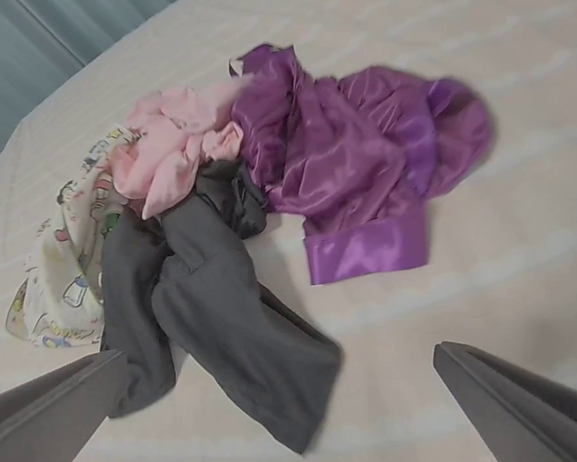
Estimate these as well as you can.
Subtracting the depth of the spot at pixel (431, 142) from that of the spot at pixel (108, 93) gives 20.0 inches.
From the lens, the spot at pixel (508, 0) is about 11.6 inches away.
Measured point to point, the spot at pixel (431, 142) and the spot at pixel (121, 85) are 30.5 inches apart.
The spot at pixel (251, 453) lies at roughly 8.6 inches from the camera.
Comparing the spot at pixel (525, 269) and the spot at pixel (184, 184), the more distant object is the spot at pixel (184, 184).
